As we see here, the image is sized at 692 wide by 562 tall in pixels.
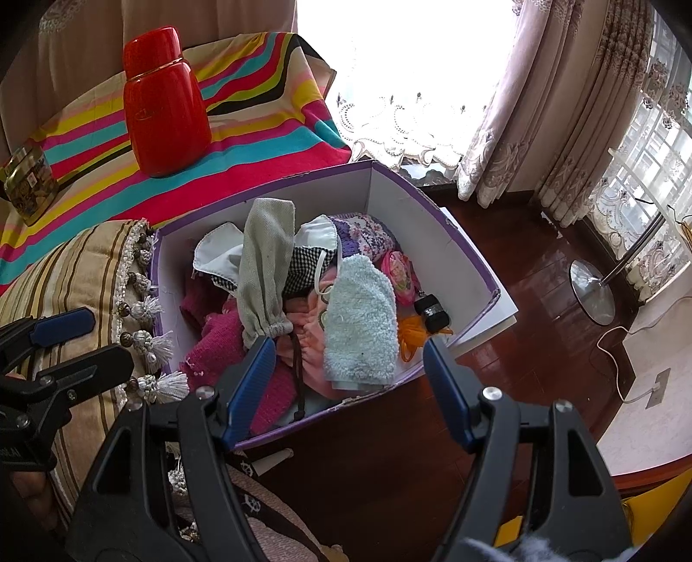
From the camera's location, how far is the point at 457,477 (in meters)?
0.637

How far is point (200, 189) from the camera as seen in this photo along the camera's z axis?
1.035 ft

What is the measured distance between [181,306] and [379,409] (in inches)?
27.88

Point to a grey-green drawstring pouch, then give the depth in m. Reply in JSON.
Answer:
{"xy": [264, 268], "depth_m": 0.236}

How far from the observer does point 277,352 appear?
0.258m

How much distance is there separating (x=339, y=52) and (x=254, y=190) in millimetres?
708

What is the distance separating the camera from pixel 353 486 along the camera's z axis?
2.025 ft

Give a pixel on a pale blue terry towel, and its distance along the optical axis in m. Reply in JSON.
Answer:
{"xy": [361, 329], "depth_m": 0.203}

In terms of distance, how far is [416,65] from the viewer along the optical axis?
0.759 metres

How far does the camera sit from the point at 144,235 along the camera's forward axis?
0.231 meters

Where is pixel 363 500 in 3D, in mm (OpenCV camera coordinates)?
(39, 705, 592)

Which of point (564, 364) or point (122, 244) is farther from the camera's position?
point (564, 364)

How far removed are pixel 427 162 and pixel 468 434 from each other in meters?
1.347

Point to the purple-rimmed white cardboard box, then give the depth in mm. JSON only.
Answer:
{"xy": [437, 242], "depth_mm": 317}

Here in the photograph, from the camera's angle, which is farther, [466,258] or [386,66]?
[386,66]

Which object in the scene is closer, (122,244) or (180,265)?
(122,244)

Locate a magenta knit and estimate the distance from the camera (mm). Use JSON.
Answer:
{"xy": [221, 346], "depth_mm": 212}

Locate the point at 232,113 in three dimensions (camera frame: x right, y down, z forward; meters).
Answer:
(-0.250, -0.335, 0.455)

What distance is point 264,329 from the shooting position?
0.745 ft

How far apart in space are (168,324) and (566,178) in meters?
1.778

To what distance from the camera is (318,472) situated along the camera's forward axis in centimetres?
63.5
